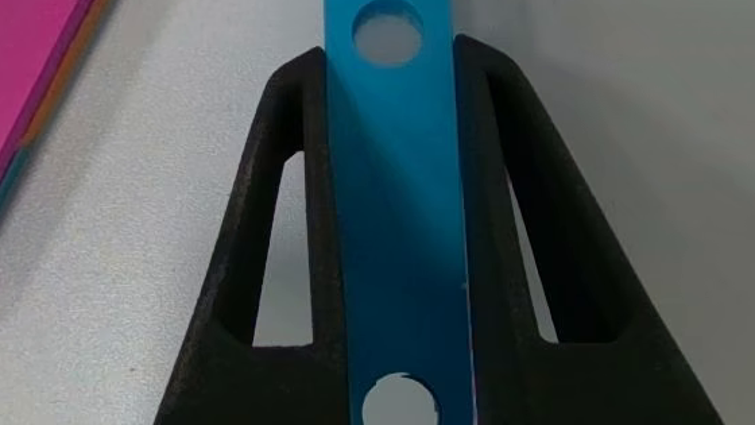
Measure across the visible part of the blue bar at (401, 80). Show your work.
Real size ≈ 1.7 cm
Edge pixels: (328, 84), (453, 78)
Size in the image = √((453 − 328)² + (84 − 78)²) = 125 px
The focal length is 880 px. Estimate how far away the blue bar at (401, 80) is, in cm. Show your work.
Depth = focal length × real size ÷ size in the image = 880 × 1.7 ÷ 125 = 12.0 cm
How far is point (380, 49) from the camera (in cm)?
12.8
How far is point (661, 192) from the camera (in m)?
0.13
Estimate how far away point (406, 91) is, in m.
0.12
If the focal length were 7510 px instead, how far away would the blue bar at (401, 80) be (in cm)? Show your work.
Depth = focal length × real size ÷ size in the image = 7510 × 1.7 ÷ 125 = 102.1 cm
